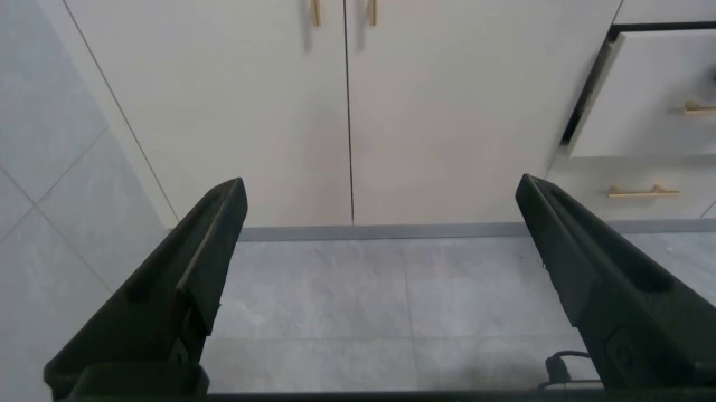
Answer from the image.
Operator: Let me know whether point (563, 108) is farther from the camera than 2000mm. (Y/N)
Robot: N
Operator: Let me know the depth of point (323, 60). No need to be exact.
Robot: 580mm, roughly.
Operator: Work out whether point (152, 154) or the floor near (369, 292) is the more distant one.
Robot: That would be the floor near (369, 292).
